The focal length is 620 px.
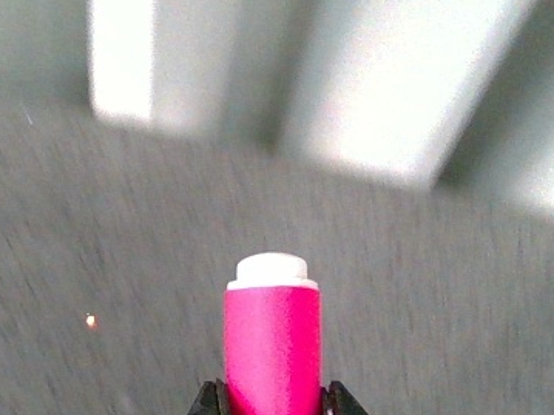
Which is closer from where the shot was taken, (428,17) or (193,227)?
(428,17)

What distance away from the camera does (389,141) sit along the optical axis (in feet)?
1.037

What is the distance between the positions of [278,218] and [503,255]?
11.2cm

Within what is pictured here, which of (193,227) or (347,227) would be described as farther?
(347,227)

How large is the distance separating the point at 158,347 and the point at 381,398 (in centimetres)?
9.2

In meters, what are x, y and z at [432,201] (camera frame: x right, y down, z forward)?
(0.080, -0.002, 0.331)

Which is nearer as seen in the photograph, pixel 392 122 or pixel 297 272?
pixel 297 272

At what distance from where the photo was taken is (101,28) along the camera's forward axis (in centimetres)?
30.0

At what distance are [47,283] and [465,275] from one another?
0.631 ft

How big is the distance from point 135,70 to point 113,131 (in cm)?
4.1

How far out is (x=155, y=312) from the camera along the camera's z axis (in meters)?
0.251

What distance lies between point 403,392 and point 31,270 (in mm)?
163

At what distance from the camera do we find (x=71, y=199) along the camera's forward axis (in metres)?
0.284

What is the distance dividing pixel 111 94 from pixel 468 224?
0.195m

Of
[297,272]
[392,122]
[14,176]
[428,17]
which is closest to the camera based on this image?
[297,272]

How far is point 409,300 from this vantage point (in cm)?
28.4

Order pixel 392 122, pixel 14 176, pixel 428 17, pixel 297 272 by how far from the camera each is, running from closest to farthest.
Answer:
pixel 297 272 → pixel 428 17 → pixel 14 176 → pixel 392 122

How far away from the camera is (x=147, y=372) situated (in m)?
0.231

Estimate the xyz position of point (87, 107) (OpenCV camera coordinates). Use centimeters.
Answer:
(-10.3, -5.5, 33.1)

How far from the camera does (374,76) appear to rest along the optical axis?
29.8 cm

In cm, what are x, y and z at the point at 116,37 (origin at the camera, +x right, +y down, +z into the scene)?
(-7.6, -8.0, 29.2)

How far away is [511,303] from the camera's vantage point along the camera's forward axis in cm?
29.4

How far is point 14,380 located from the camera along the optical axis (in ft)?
0.711
